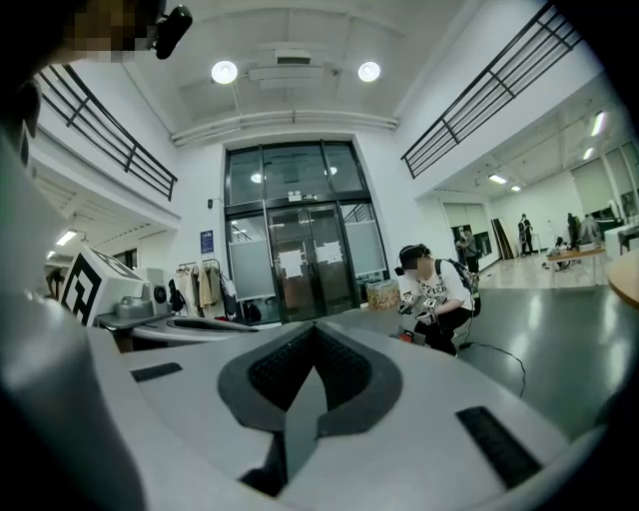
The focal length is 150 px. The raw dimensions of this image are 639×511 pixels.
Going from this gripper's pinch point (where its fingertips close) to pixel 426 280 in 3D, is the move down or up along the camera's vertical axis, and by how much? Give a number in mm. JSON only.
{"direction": "down", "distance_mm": 220}

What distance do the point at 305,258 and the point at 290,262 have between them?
13.22 inches

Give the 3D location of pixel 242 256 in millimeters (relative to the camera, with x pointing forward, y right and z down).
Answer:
(3092, -1590, 172)

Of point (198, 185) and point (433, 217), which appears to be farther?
point (433, 217)

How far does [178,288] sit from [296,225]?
109.80 inches

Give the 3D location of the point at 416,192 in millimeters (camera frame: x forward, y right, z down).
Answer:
(3466, 2721, -1530)

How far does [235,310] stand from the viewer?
237.6cm

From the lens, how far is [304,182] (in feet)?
11.948

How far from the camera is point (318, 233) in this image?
3390mm

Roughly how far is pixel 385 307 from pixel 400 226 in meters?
1.963

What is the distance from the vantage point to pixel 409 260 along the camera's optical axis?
111.2 cm

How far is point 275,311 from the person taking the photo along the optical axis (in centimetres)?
307.2

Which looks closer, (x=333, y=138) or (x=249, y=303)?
(x=249, y=303)

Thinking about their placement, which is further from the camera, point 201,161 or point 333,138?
point 333,138

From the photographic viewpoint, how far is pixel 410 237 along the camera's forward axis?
337.4cm

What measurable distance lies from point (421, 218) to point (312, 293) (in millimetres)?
3455

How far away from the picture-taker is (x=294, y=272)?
3.204 meters

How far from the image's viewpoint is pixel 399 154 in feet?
12.338

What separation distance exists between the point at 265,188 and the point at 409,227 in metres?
3.724

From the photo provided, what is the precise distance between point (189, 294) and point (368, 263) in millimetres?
3792

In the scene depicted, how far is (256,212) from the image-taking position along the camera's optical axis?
3.239m

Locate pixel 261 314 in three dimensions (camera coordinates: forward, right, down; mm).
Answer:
(3019, -1175, 1428)

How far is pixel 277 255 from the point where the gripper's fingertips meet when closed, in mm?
3205

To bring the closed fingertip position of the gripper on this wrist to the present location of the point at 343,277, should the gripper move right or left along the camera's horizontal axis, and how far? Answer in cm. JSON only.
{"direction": "right", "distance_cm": 65.1}

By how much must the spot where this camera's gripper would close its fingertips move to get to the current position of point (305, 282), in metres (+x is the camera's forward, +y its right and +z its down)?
(3.099, -0.217, 0.678)
